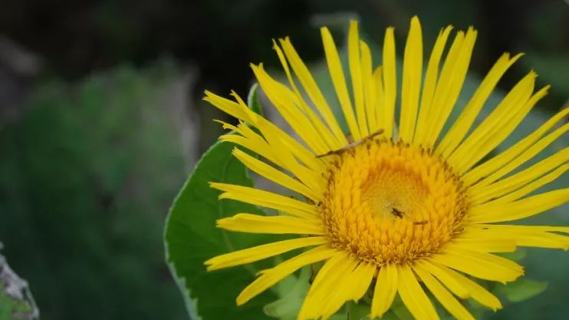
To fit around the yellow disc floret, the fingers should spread 3 centimeters.
